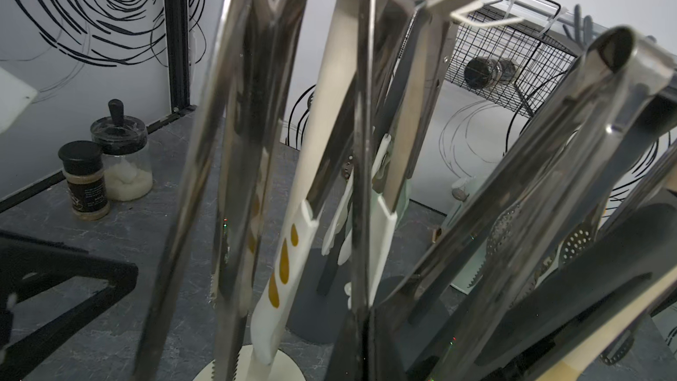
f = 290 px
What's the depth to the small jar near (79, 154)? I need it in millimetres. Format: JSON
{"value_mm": 371}
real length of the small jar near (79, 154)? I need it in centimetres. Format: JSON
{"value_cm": 10.9}
